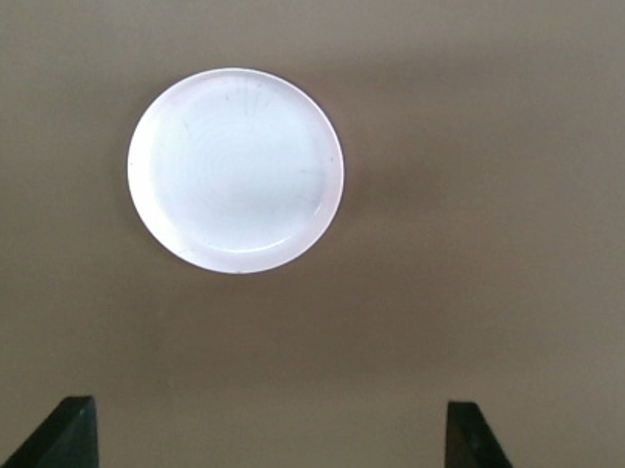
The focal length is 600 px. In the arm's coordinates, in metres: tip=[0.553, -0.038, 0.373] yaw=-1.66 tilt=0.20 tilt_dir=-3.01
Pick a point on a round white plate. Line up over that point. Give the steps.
Round white plate: pixel (236, 157)
Spot straight below the gripper: (279, 136)
Error right in the picture ≈ -0.039 m
Error up in the picture ≈ -0.019 m
Picture right, in the arm's axes = (cos(yaw), sin(yaw)) = (cos(-1.66), sin(-1.66)) = (-0.089, -0.996)
Picture up, in the arm's axes = (-sin(yaw), cos(yaw)) = (0.996, -0.089)
Move = error right × picture right + error up × picture up = -0.039 × (-0.089, -0.996) + (-0.019) × (0.996, -0.089) = (-0.015, 0.041) m
New position = tip + move = (0.553, -0.038) + (-0.015, 0.041) = (0.538, 0.003) m
Length of the move = √((-0.015)² + 0.041²) = 0.044 m
Lined up before moving (within 0.02 m)? 0.044 ≥ 0.02, so no
